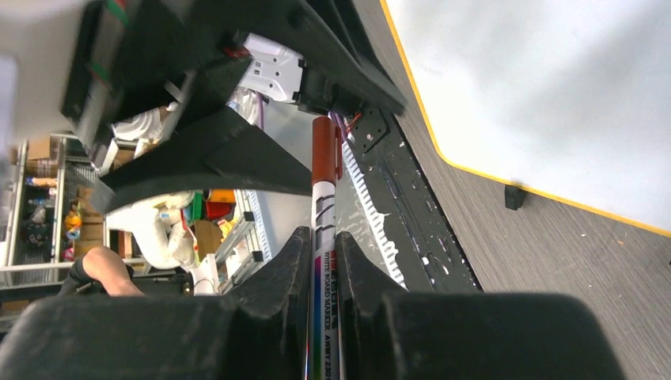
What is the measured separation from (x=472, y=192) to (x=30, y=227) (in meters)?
4.228

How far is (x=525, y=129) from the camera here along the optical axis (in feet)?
0.997

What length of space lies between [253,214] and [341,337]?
0.852 metres

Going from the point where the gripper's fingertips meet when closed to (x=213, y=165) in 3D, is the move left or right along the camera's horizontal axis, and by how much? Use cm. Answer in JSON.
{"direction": "left", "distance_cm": 5.7}

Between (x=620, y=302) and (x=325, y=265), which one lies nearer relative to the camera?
(x=325, y=265)

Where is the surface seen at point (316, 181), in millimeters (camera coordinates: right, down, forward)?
(-7, -6, 150)

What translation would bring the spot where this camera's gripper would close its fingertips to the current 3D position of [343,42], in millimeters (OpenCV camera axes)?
(9, -86, 4)

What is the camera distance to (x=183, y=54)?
134 mm

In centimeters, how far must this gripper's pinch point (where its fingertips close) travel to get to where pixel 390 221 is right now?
40.3

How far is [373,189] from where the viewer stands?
574 mm

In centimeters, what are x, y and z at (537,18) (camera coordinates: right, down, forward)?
(13.8, -11.7, 22.6)

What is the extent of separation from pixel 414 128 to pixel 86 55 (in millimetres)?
456

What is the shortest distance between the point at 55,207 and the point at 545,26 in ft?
14.227

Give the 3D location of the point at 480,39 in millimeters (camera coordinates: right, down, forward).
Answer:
(119, -123, 270)

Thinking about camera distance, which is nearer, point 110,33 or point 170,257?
point 110,33

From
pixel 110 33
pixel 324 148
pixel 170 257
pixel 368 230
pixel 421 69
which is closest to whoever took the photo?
pixel 110 33

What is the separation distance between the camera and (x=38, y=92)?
0.368ft

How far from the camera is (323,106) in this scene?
0.522m

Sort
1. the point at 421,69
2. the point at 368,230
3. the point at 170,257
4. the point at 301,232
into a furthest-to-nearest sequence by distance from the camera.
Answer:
1. the point at 170,257
2. the point at 368,230
3. the point at 421,69
4. the point at 301,232

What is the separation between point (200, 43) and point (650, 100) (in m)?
0.263

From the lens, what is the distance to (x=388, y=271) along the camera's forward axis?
0.538 m

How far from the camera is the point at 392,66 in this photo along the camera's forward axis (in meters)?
0.555

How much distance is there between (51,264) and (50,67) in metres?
4.140

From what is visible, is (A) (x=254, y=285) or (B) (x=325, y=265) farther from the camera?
(B) (x=325, y=265)

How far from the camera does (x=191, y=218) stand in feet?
9.765

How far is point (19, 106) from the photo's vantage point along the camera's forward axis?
11.0cm

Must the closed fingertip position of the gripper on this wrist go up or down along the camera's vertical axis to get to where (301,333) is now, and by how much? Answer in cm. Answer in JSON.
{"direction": "down", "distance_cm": 1.9}
